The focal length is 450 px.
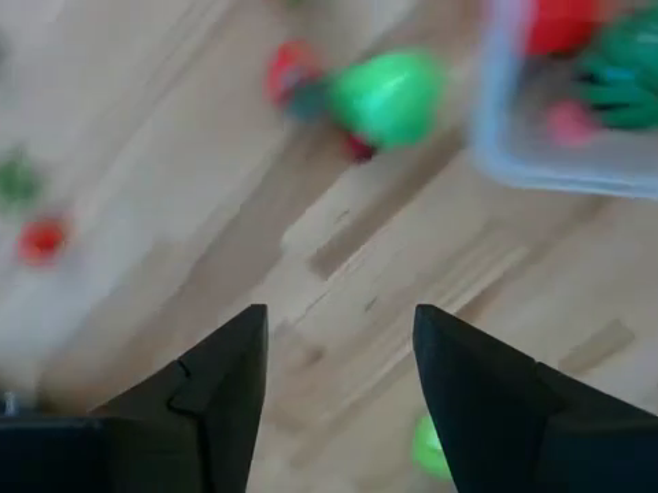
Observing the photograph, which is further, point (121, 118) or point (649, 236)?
point (649, 236)

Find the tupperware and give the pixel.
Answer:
[621,162]

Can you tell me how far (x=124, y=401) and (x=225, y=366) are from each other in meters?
0.016

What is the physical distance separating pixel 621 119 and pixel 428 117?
0.117 metres

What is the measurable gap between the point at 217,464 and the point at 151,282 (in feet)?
0.947

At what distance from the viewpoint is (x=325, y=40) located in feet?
0.912

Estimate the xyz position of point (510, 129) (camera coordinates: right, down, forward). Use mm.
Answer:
(120, -77, 298)

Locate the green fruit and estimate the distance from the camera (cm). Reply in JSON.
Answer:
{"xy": [385, 99], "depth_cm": 26.3}

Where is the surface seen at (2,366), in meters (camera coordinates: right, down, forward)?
(-0.263, 0.096, 0.340)

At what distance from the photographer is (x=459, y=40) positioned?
0.923ft

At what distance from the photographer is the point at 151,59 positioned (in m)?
0.271

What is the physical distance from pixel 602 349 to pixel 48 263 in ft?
1.482

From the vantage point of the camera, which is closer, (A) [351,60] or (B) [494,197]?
(A) [351,60]

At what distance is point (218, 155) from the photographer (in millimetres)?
298

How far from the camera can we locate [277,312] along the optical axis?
1.144 feet

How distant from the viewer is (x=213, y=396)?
0.062 meters

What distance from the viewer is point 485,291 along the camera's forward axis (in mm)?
356

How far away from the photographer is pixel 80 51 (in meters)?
0.266

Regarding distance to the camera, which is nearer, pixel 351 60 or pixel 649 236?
pixel 351 60
